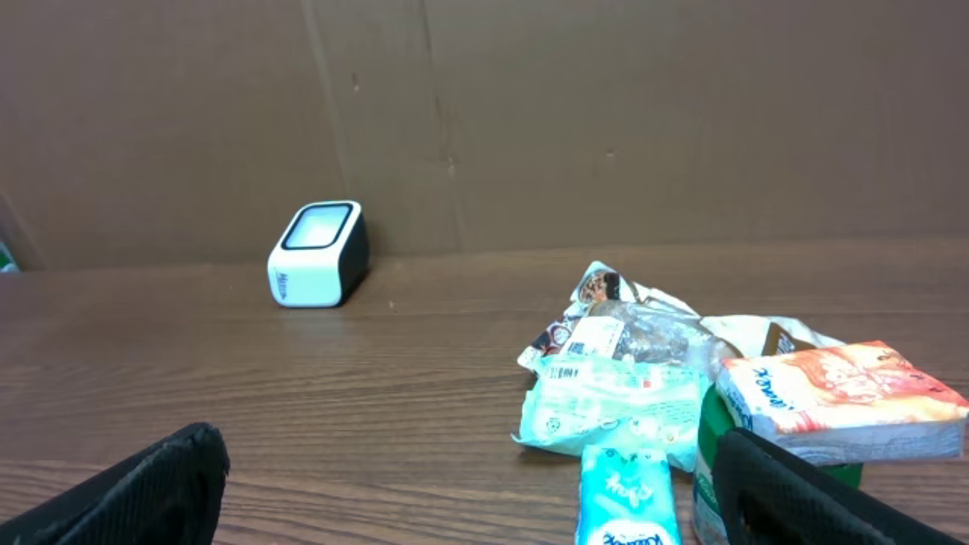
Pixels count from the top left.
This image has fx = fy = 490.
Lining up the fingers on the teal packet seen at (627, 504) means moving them 76mm to the right and 146mm down.
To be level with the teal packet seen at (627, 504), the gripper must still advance 110mm.
